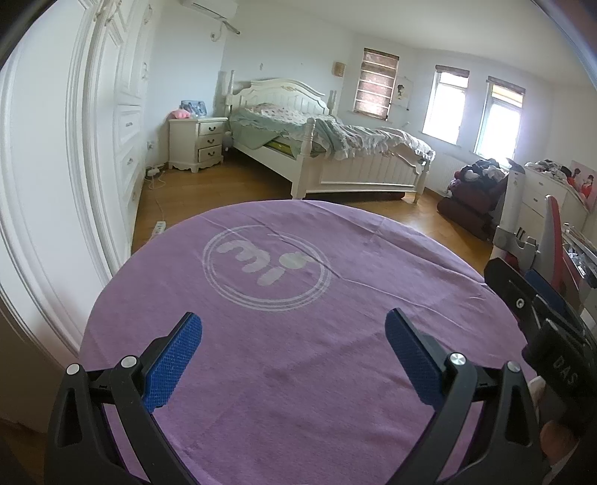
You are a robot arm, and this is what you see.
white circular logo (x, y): x=266, y=266
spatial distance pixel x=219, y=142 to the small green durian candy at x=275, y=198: Can't see any small green durian candy.
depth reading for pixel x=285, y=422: 0.13 m.
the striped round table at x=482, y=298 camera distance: Can't see any striped round table.
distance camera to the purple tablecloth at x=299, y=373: 0.17 m.
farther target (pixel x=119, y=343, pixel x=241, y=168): Pixel x=241, y=168.
